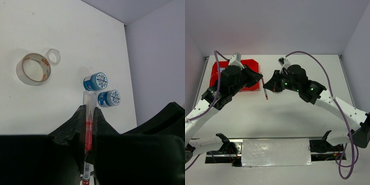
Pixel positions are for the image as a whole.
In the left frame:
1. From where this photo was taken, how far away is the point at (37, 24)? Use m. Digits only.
0.496
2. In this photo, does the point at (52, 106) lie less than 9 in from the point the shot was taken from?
No
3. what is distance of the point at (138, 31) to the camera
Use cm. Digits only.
84.1
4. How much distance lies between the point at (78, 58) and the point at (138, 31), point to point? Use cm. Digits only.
45.7
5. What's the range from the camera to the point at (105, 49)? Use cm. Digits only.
71.2
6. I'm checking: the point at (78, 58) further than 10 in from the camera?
Yes
